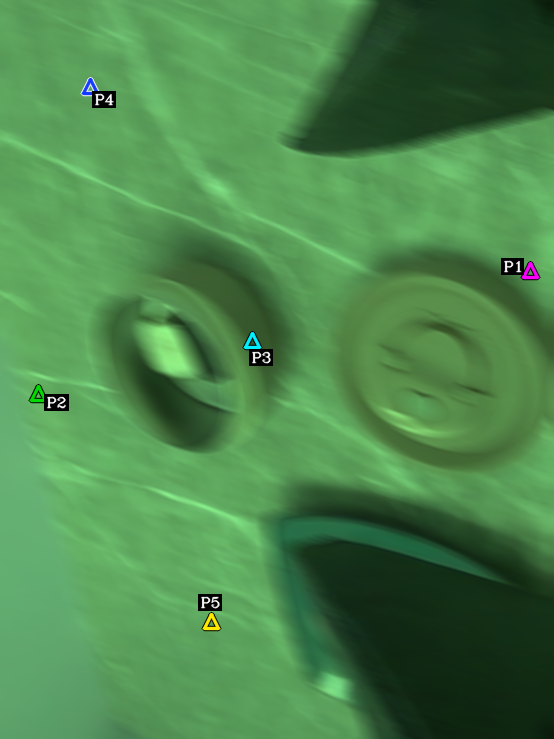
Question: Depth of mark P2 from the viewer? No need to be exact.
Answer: about 24 inches

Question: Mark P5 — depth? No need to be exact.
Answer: about 25 inches

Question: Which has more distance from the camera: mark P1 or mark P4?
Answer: mark P4

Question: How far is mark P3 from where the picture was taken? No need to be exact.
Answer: about 15 inches

